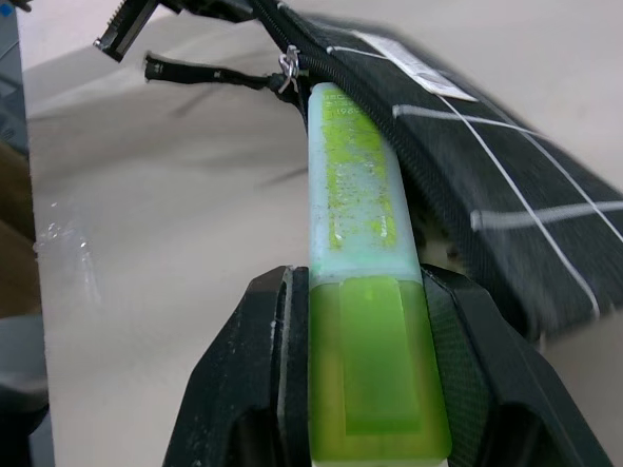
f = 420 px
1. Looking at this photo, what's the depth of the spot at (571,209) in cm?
10.9 cm
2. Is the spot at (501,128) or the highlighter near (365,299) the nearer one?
The highlighter near (365,299)
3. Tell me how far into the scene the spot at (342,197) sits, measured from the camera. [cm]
10.4 cm
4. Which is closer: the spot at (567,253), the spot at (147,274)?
The spot at (567,253)
